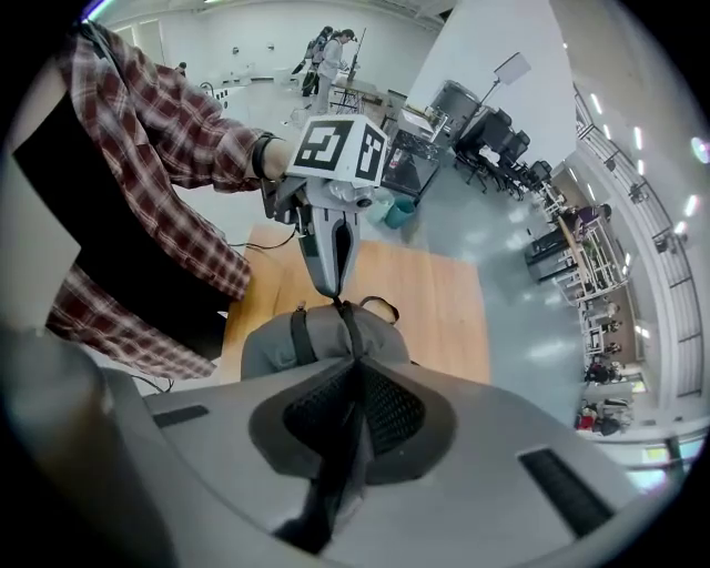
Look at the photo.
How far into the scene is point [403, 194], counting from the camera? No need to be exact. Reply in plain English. About 1570mm.
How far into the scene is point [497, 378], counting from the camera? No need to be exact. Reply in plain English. About 1313mm.
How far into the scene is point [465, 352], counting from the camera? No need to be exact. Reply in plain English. About 573mm.
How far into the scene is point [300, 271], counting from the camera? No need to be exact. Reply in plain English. About 533mm.
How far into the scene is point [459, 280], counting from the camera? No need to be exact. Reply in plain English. About 686mm.
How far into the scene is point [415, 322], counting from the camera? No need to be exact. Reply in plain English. About 566mm.
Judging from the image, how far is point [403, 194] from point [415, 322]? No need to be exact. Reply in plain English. I get 1445mm.
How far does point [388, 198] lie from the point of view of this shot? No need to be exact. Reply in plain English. Estimated at 1534mm.
